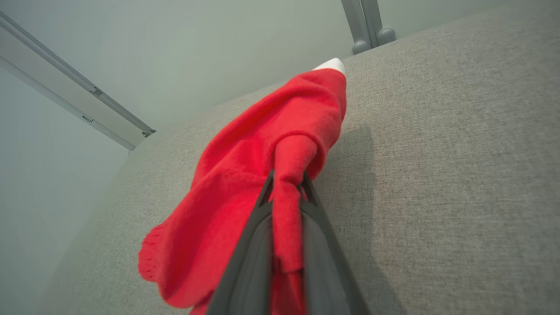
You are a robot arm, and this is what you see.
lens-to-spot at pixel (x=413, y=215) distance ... 13.1 cm
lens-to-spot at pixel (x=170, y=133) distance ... 39.2 cm
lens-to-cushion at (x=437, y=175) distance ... 13.7 cm
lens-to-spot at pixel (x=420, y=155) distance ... 14.8 cm
